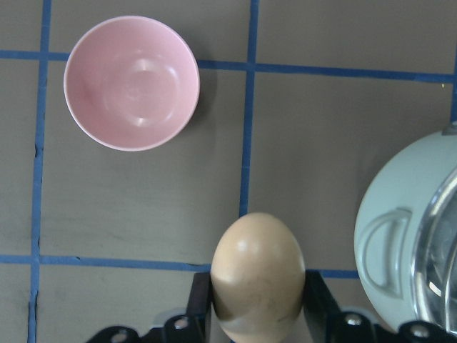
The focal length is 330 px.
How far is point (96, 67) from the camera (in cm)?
35.3
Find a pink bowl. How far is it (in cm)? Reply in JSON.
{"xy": [132, 80], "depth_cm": 37.3}
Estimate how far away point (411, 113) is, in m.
0.384
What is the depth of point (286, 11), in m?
0.380
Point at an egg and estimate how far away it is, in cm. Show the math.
Position in the image: (258, 266)
Edge pixels: (211, 277), (304, 277)
Size in pixels = 304 - 211 = 93 px
Physical size: about 4.1 cm
Depth = focal length * physical size / size in pixels = 330 * 4.1 / 93 = 14.5 cm
